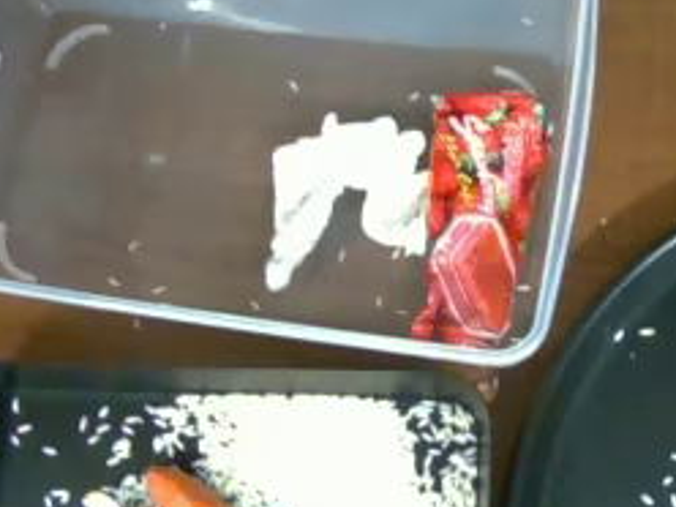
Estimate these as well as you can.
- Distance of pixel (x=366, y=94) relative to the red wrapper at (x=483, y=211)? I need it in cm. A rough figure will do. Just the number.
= 10
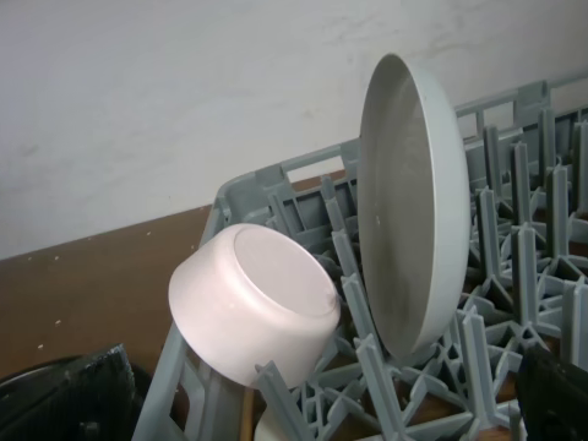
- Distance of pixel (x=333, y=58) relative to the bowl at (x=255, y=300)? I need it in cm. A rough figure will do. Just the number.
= 43
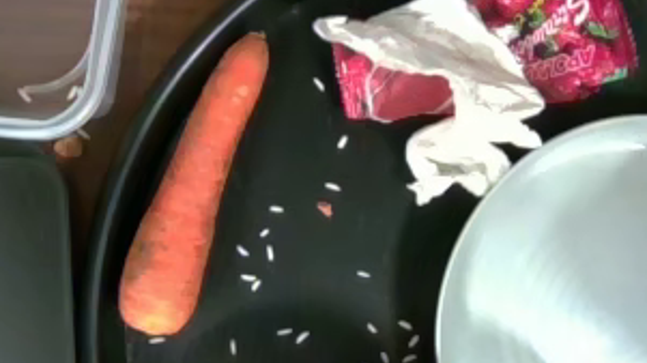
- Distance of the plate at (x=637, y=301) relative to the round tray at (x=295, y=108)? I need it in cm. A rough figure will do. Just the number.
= 18
